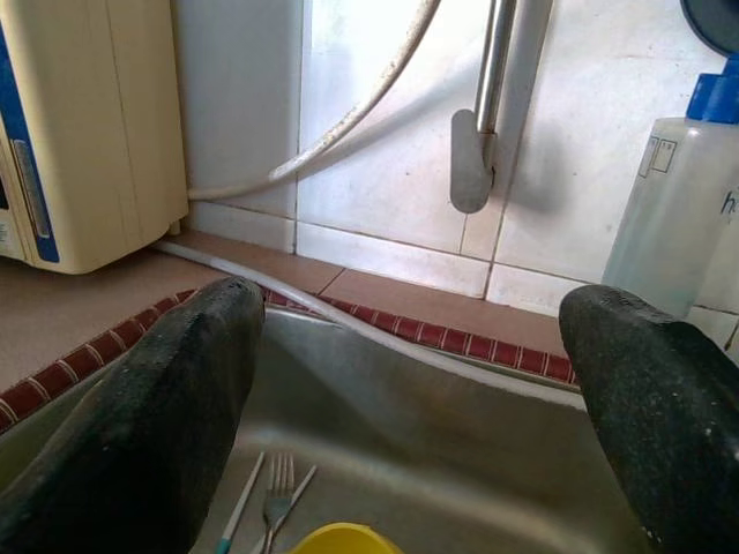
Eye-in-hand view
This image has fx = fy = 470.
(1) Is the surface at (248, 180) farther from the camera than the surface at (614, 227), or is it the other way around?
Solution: the surface at (248, 180)
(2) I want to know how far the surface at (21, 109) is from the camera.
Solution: 295 millimeters
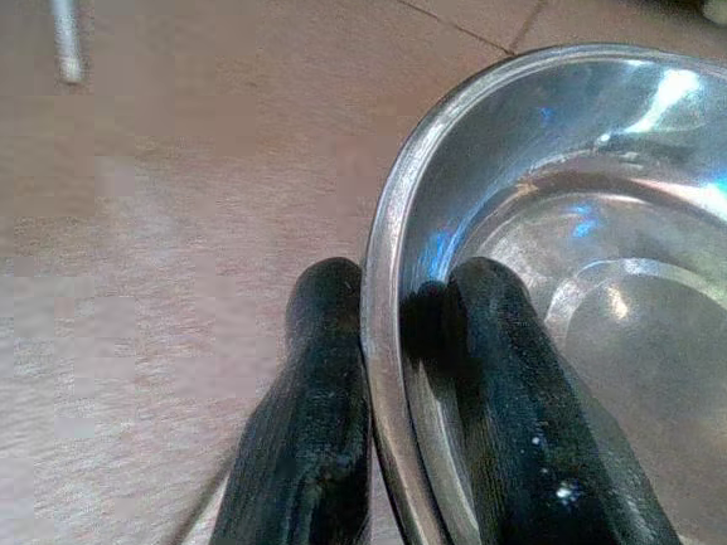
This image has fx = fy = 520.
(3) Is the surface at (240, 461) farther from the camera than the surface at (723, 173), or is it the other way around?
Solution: the surface at (723, 173)
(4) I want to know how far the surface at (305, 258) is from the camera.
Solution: 129 millimeters
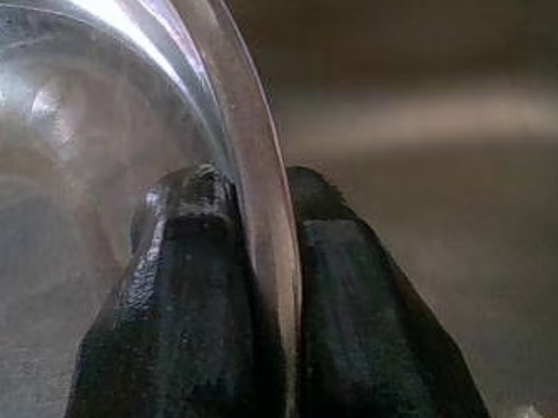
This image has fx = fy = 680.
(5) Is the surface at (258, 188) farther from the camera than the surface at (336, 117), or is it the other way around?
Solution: the surface at (336, 117)
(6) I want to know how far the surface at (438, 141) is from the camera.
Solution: 300 millimeters
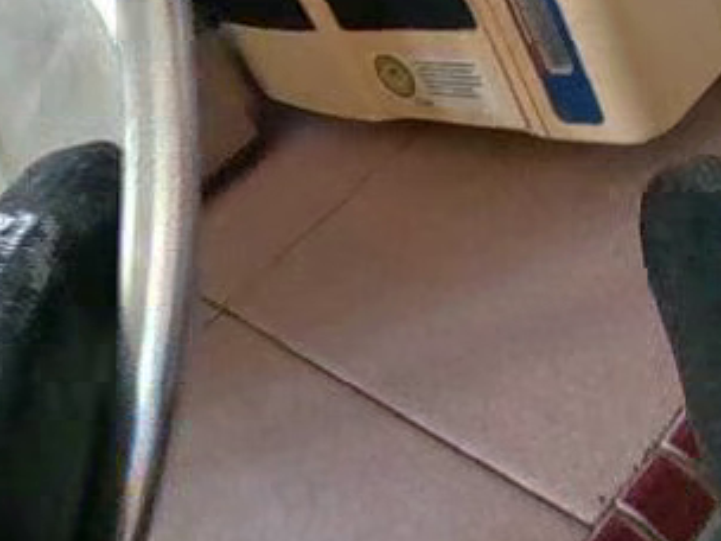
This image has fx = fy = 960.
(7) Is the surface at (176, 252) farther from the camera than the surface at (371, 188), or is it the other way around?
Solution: the surface at (371, 188)
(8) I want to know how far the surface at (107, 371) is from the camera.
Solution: 78 millimeters
